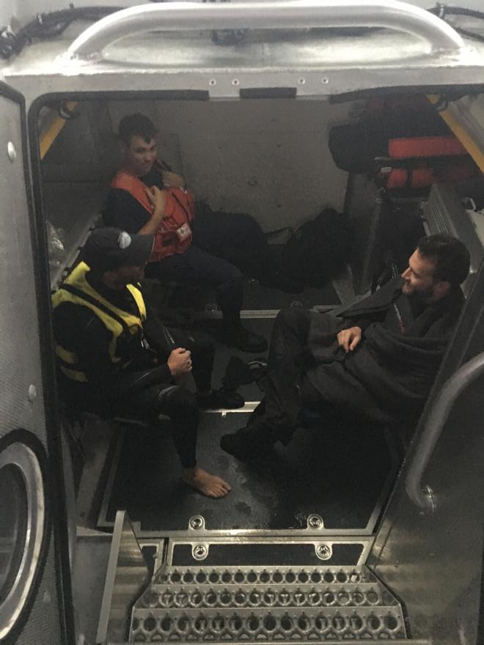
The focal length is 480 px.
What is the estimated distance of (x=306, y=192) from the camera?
317cm

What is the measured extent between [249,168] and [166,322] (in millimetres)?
1125

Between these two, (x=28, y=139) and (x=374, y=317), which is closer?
(x=28, y=139)

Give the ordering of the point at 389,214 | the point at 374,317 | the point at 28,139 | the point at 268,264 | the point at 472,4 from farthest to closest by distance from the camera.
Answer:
the point at 268,264, the point at 389,214, the point at 374,317, the point at 472,4, the point at 28,139

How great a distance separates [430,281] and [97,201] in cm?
171

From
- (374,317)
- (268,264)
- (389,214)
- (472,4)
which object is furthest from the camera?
(268,264)

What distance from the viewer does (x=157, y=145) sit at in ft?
9.46

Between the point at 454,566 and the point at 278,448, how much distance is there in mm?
1183

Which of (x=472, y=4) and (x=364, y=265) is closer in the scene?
(x=472, y=4)

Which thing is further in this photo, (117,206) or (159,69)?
(117,206)

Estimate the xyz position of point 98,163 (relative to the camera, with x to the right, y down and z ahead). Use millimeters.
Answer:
(-795, -885, 2684)

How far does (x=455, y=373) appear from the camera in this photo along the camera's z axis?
1.01 metres

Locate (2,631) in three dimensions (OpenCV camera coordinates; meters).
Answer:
(-0.47, 0.61, 0.95)

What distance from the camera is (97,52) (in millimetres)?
1129

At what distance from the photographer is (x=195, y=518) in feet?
6.69

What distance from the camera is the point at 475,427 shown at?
3.30 feet

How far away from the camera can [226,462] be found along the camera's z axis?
7.30 ft

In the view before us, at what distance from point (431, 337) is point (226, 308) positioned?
1.17 metres

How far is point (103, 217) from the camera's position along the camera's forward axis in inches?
98.0

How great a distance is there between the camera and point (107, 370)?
1741 mm

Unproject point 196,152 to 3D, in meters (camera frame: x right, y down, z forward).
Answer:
(-0.28, -1.05, 2.99)

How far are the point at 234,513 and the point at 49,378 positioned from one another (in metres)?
1.21

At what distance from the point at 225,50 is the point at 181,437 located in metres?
1.38
